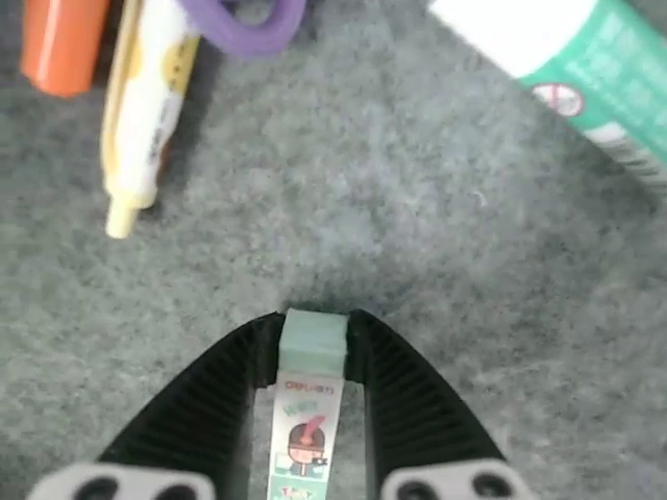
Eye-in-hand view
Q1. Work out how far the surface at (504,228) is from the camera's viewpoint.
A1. 11.7 centimetres

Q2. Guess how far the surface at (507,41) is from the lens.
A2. 8.3 centimetres

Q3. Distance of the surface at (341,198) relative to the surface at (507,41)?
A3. 4.8 centimetres

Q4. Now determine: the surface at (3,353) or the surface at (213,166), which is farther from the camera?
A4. The surface at (3,353)

